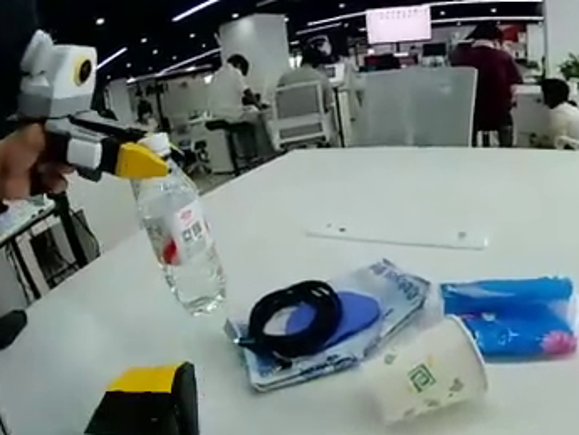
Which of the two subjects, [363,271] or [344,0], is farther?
[344,0]

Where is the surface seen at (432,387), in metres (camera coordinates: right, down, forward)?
(0.097, 0.126, 0.224)

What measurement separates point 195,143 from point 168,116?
1.462 metres

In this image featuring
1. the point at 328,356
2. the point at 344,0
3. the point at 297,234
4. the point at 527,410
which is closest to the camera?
the point at 527,410

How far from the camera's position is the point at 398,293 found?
1.269ft

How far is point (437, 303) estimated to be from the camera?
38.5 centimetres

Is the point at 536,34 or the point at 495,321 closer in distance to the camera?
the point at 495,321

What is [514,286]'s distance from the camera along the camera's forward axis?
11.48 inches

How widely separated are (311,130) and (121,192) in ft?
6.523

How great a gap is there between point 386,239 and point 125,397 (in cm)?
52.0

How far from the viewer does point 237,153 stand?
4.494 metres

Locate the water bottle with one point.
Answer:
(182, 241)

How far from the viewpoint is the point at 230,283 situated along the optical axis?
0.544m

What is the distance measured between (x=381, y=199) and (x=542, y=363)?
51.6 cm

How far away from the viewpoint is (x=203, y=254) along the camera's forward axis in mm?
339

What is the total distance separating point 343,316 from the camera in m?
0.387

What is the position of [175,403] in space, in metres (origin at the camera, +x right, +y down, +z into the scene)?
(-0.036, 0.051, 0.088)

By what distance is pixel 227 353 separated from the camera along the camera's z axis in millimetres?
396
